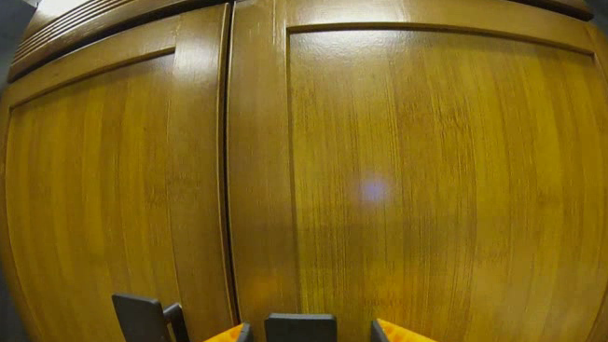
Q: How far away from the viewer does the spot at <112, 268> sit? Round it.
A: 16 cm.
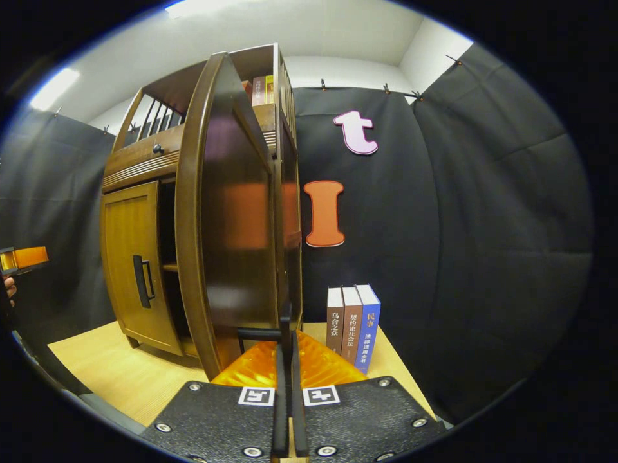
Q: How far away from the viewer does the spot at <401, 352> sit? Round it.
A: 81 cm.
